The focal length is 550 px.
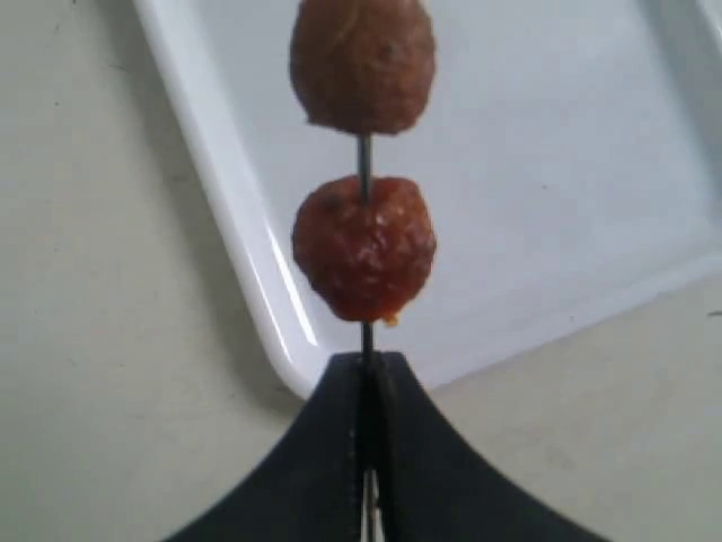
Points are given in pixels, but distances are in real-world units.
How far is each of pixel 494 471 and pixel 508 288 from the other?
0.435ft

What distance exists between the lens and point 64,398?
0.19 metres

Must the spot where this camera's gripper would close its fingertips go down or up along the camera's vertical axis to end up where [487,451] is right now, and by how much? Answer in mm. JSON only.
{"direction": "down", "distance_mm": 40}

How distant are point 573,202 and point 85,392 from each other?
0.606 ft

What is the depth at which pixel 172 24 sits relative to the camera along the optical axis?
7.81 inches

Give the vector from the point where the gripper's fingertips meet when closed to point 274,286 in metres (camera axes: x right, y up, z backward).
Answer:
(-0.031, 0.018, -0.072)

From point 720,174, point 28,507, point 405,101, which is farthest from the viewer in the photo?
point 720,174

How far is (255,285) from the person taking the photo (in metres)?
0.19

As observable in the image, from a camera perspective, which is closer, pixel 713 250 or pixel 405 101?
pixel 405 101

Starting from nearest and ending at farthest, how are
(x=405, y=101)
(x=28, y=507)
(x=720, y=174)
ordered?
1. (x=405, y=101)
2. (x=28, y=507)
3. (x=720, y=174)

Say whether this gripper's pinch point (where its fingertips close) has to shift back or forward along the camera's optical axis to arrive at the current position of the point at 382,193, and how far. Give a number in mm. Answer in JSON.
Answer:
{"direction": "back", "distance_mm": 24}

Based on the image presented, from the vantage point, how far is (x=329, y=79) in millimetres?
84

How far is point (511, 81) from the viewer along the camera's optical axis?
0.21 meters

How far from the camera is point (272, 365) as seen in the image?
7.67 inches

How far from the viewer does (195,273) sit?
0.645ft

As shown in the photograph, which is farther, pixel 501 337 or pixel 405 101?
pixel 501 337

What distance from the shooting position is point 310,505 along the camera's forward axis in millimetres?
65

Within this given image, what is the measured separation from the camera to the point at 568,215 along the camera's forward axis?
0.20m

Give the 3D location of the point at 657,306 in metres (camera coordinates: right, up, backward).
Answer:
(0.109, -0.022, -0.205)

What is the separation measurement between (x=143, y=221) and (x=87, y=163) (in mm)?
29

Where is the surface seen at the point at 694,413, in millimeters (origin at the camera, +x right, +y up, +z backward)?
(121, -60, -201)

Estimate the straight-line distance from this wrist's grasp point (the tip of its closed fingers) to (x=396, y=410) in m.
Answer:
0.03

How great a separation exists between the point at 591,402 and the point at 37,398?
19.2cm

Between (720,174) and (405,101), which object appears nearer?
(405,101)

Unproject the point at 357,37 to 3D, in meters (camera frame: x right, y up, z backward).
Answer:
(0.000, 0.031, -0.082)

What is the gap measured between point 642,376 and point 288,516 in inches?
7.00

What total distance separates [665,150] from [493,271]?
7.9cm
